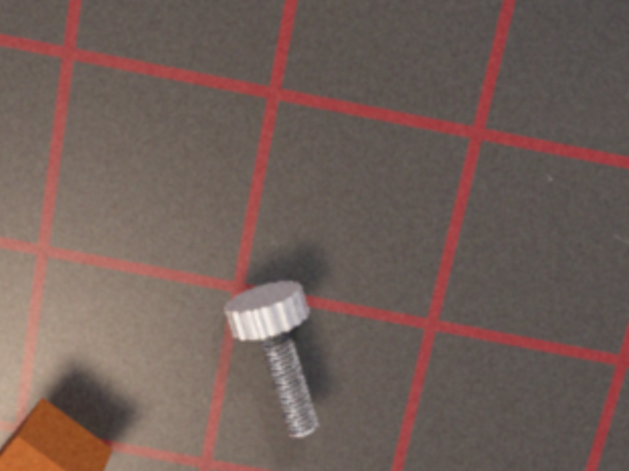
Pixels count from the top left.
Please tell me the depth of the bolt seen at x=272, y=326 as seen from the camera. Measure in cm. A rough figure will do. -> 25
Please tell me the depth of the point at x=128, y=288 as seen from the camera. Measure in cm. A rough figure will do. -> 27
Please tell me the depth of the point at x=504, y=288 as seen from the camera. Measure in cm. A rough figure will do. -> 27
